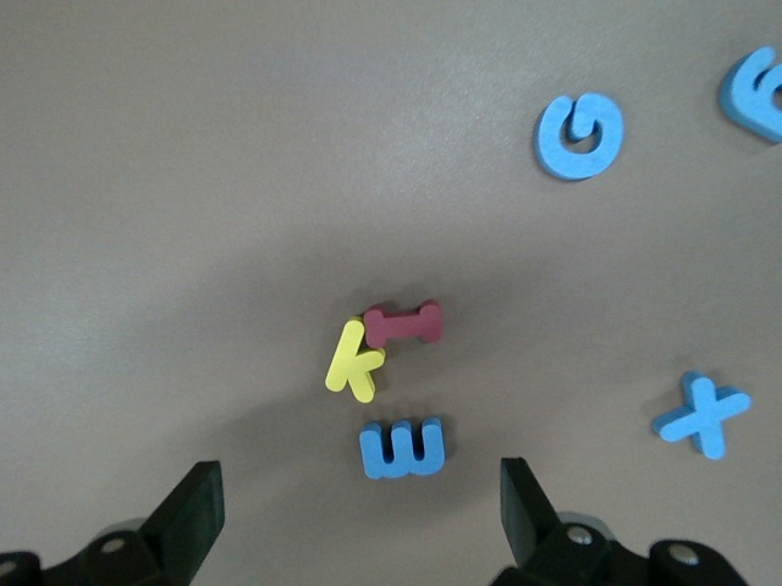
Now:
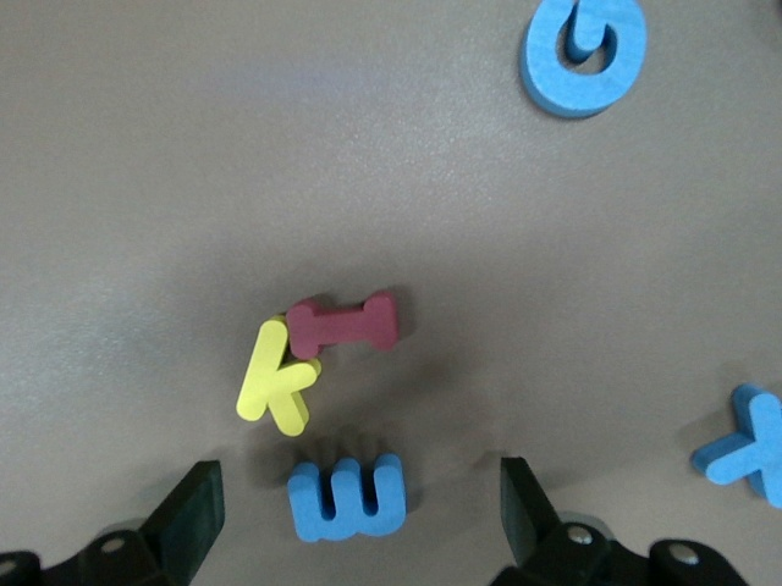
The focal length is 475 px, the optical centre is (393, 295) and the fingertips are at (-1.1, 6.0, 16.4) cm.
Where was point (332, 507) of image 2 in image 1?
[391, 454]
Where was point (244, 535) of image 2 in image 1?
[322, 474]
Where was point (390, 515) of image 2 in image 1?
[433, 461]
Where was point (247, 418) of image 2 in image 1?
[332, 389]
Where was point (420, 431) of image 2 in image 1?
[457, 401]
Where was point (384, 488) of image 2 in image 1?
[429, 442]
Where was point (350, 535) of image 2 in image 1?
[403, 474]
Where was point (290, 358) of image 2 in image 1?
[365, 347]
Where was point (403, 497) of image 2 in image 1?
[443, 448]
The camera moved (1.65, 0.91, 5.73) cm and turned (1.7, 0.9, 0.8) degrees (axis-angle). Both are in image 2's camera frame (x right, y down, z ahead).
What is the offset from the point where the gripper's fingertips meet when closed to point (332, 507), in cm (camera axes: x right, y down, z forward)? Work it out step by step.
In image 1: (391, 454)
Lens distortion: small
With the camera's turn undone = (391, 454) rotated by (-1.7, -0.9, -0.8) degrees = (386, 470)
Shift in x = 386 - 332 = 54 px
Pixels from centre = 386 - 393 = -7 px
Depth = (focal length * move right - pixels from centre * move ahead) / shift = (475 * 1.65 - (-7) * 5.73) / 54 = (783.75 - (-40.11)) / 54 = 823.86 / 54 = 15.3 cm
Right of the camera = (x - centre x) * depth / focal length = (332 - 393) * 15.3 / 475 = -2.0 cm
Down from the camera = (y - centre y) * depth / focal length = (507 - 295) * 15.3 / 475 = 6.8 cm
From the fingertips = (right, down, depth) - fingertips = (-2.0, 6.8, 15.3) - (-1.1, 6.0, 16.4) = (-0.9, 0.8, -1.1) cm
Between the fingers? yes
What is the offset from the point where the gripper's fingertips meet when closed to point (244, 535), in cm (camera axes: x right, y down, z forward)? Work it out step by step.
In image 1: (322, 474)
Lens distortion: small
With the camera's turn undone = (322, 474) rotated by (-1.7, -0.9, -0.8) degrees = (316, 492)
Shift in x = 316 - 244 = 72 px
Pixels from centre = 316 - 393 = -77 px
Depth = (focal length * move right - pixels from centre * move ahead) / shift = (475 * 1.65 - (-77) * 5.73) / 72 = (783.75 - (-441.21)) / 72 = 1224.96 / 72 = 17.0 cm
Right of the camera ~ -5.3 cm
Down from the camera ~ 8.8 cm
From the fingertips = (right, down, depth) - fingertips = (-5.3, 8.8, 17.0) - (-1.1, 6.0, 16.4) = (-4.2, 2.8, 0.6) cm
Between the fingers? no
